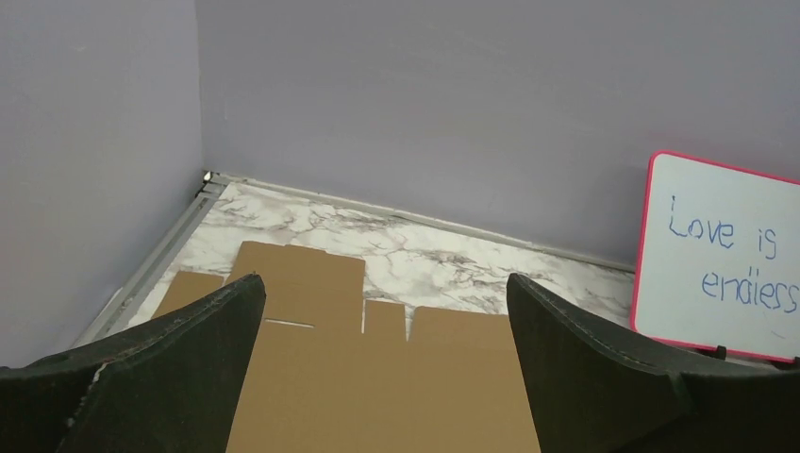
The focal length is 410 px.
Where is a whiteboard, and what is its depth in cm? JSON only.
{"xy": [718, 268], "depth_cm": 64.6}
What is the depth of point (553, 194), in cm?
74.5
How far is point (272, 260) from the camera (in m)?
0.573
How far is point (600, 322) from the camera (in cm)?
9.8
